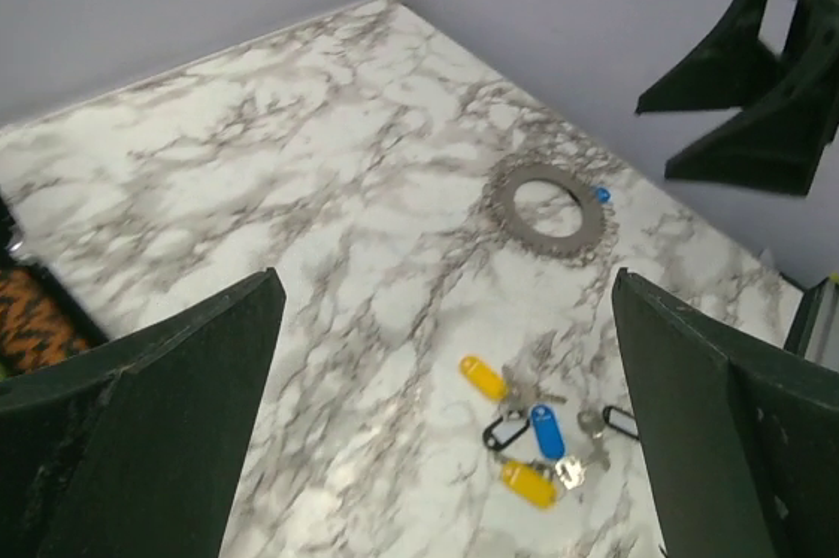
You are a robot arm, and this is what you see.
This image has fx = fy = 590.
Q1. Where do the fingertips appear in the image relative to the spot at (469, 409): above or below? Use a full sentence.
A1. In the image, the fingertips are above the spot at (469, 409).

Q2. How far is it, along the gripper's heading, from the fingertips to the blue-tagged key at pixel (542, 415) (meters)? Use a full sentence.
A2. The fingertips would draw even with the blue-tagged key at pixel (542, 415) after a forward move of 0.111 m.

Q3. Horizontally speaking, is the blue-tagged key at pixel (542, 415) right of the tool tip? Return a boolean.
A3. true

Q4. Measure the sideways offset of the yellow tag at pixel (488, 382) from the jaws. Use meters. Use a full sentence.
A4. With respect to the gripper tips, the lateral displacement of the yellow tag at pixel (488, 382) is 0.022 m right.

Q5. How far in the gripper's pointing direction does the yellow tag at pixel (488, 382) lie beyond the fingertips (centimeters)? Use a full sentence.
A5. Looking down the gripper's axis, the fingertips are behind the yellow tag at pixel (488, 382) by 13.4 cm.

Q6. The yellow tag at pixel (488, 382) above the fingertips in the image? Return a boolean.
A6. False.

